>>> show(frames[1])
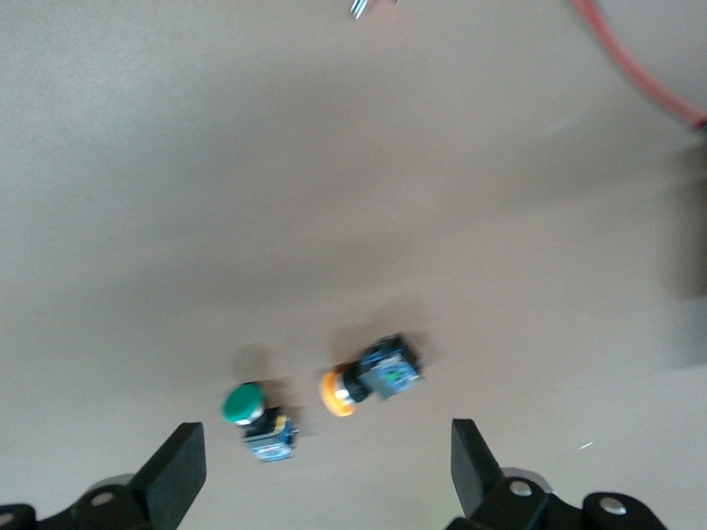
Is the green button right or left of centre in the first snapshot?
Left.

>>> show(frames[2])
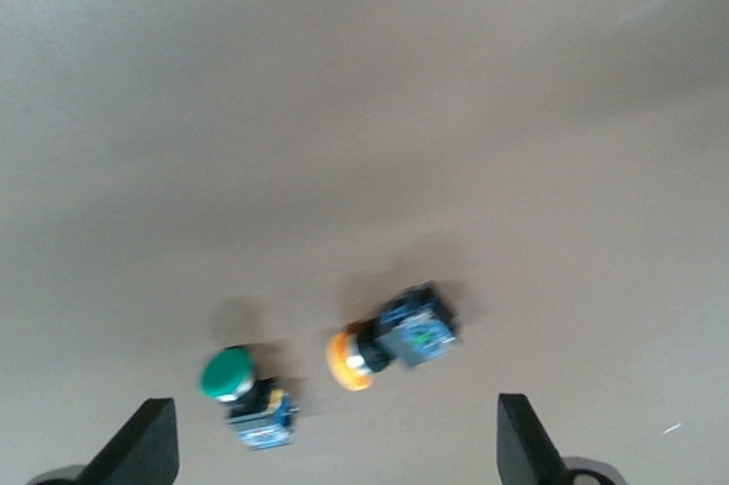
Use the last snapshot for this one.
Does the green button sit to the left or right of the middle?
Left.

